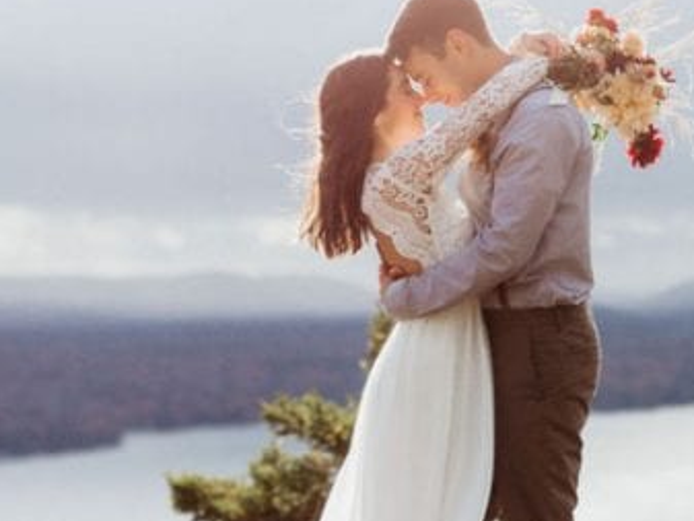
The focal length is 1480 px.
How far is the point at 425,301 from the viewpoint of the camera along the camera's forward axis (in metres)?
4.98

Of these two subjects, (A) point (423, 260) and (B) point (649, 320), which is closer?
(A) point (423, 260)

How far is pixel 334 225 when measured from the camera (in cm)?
530

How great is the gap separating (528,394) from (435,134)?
0.95 meters

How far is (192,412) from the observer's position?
43506 millimetres

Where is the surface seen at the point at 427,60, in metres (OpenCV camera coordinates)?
(0.28, -0.69, 5.13)

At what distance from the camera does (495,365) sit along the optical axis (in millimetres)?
5168

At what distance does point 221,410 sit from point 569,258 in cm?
3689

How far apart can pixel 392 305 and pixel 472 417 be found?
0.50 meters

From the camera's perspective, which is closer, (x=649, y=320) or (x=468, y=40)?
(x=468, y=40)

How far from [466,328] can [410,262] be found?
0.31 m

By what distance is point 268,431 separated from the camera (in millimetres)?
12881

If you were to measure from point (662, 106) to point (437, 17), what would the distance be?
993mm

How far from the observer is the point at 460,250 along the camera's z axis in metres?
4.96

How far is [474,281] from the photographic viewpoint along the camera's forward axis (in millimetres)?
4881

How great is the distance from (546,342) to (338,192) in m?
0.90

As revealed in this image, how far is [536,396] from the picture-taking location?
5.07 metres

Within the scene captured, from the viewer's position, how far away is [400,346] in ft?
17.3

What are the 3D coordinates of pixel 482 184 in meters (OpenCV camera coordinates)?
(0.47, -0.26, 5.14)

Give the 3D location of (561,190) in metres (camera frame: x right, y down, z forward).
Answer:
(0.72, -0.23, 4.91)
